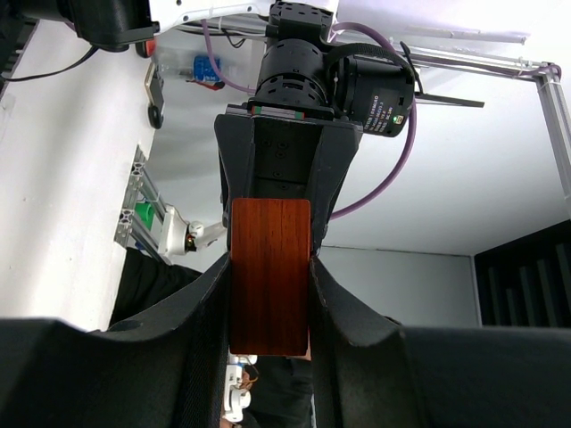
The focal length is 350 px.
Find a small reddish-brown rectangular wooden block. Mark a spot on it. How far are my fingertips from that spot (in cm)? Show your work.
Where the fingertips would meet: pixel (270, 257), depth ≈ 14.9 cm
Small reddish-brown rectangular wooden block: pixel (270, 227), depth ≈ 12.8 cm
Ahead = object depth − fingertip depth = 12.8 − 14.9 = -2.1 cm
Right of the fingertips ≈ 0.1 cm
Down from the fingertips ≈ -1.3 cm
Straight-line distance = √(ahead² + right² + down²) = √((-2.1)² + 0.1² + (-1.3)²) = 2.5 cm
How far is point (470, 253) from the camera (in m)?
2.783
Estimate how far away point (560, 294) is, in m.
2.344
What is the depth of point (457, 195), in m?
1.808
